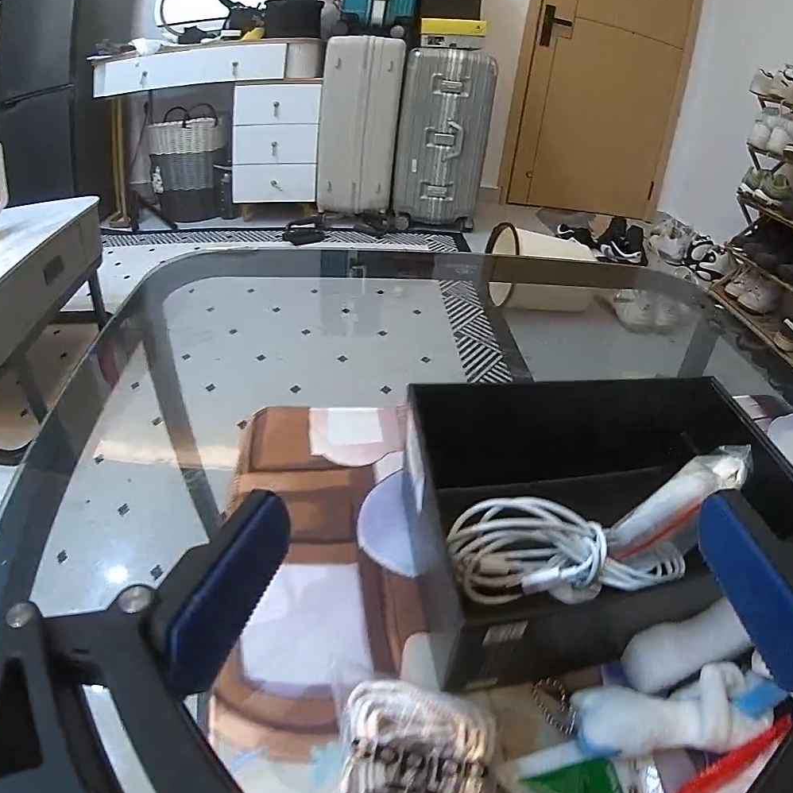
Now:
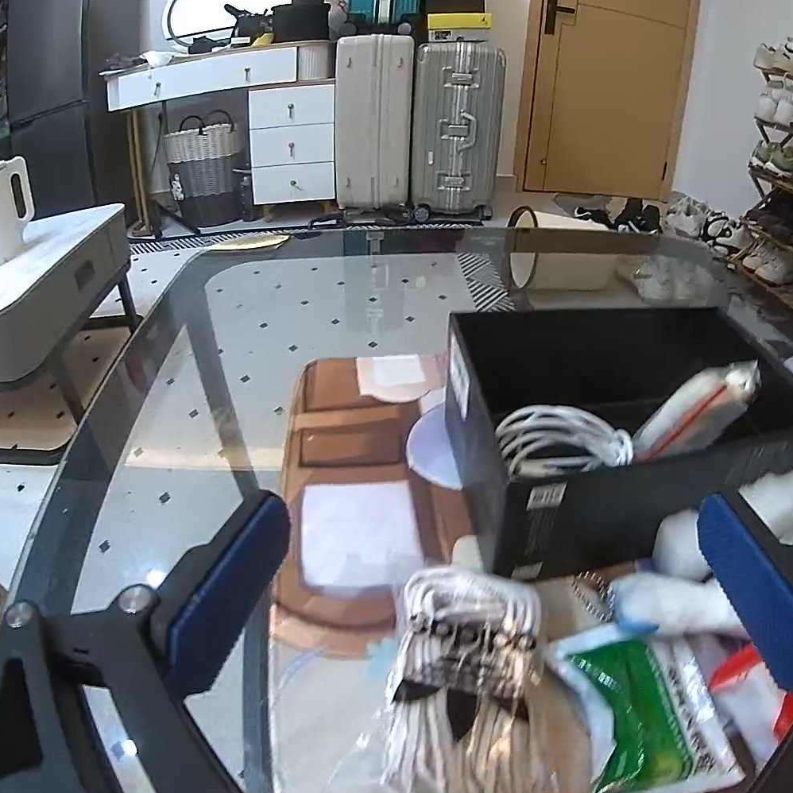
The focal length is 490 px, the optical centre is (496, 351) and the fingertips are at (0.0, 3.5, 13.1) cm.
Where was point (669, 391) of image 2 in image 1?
[652, 477]
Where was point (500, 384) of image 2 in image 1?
[458, 462]
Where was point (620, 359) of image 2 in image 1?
[598, 426]
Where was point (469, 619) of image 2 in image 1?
[417, 744]
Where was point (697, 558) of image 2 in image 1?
[669, 674]
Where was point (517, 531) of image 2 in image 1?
[472, 653]
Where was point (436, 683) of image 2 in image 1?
out of view
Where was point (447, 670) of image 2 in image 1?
out of view
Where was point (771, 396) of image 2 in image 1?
[764, 483]
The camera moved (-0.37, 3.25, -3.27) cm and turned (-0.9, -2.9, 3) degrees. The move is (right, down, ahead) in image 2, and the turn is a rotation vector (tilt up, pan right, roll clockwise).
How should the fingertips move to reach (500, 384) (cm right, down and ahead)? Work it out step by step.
In image 1: (458, 462)
Lens distortion: small
Corrected for the turn = (458, 462) rotated by (0.9, 2.9, -3) degrees = (489, 455)
Disparity in y = 455 - 384 = 71 px
Pixels from centre = 455 - 351 = 104 px
Depth = (focal length * move down - pixels from centre * move ahead) / disparity = (490 * 3.25 - 104 * (-3.27)) / 71 = (1592.5 - (-340.08)) / 71 = 1932.58 / 71 = 27.2 cm
Right of the camera = (x - centre x) * depth / focal length = (500 - 496) * 27.2 / 490 = 0.2 cm
Down from the camera = (y - centre y) * depth / focal length = (384 - 351) * 27.2 / 490 = 1.8 cm
Offset = (right, down, depth) - fingertips = (0.2, 1.8, 27.2) - (0.0, 3.5, 13.1) = (0.2, -1.7, 14.1) cm
Is that point where the fingertips would close? no
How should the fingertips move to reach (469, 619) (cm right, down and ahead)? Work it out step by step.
In image 1: (417, 744)
Lens distortion: too large to triangulate
Depth by eye ≈ 15.7 cm
Right of the camera ≈ -0.9 cm
Down from the camera ≈ 9.6 cm
Offset = (right, down, depth) - fingertips = (-0.9, 9.6, 15.7) - (0.0, 3.5, 13.1) = (-0.9, 6.1, 2.6) cm
Is that point where the fingertips would close? no
